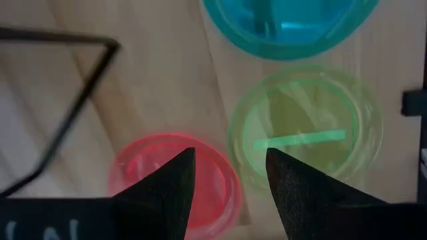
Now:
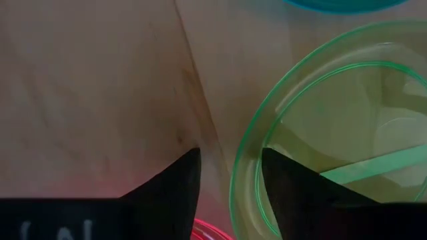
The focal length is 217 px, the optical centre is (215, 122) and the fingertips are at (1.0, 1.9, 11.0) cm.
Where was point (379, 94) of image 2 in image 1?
[314, 100]
